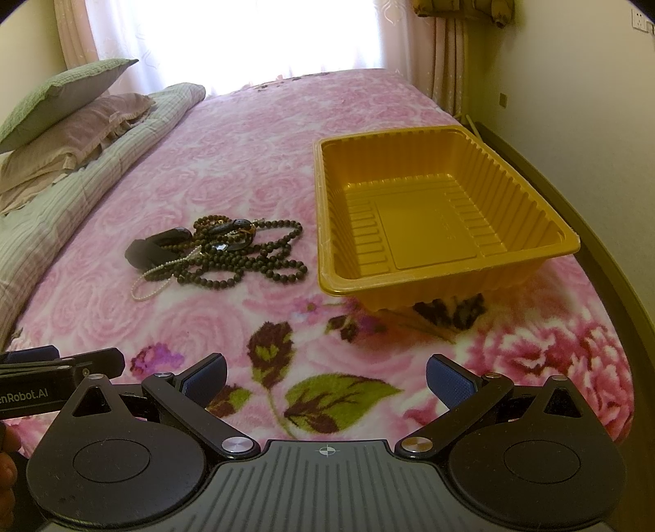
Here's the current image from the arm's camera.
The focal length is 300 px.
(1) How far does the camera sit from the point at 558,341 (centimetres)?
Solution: 20.8
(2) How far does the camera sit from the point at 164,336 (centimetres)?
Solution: 27.4
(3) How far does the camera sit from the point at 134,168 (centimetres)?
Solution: 68.1
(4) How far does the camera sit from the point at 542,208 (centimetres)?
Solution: 22.2
